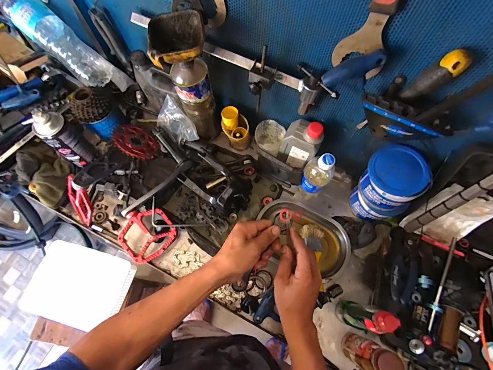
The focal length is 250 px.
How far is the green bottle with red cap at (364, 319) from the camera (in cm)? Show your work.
Endpoints: (335, 308), (400, 326)
True size ≈ 12.5 cm
Size in pixels = √((400 − 335)² + (326 − 308)²) = 67 px
Depth = focal length × true size ÷ size in pixels = 250 × 12.5 ÷ 67 = 46.6 cm
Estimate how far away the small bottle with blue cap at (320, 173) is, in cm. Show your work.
Endpoints: (332, 154), (304, 192)
True size ≈ 10.6 cm
Size in pixels = √((332 − 304)² + (192 − 154)²) = 47 px
Depth = focal length × true size ÷ size in pixels = 250 × 10.6 ÷ 47 = 56.4 cm
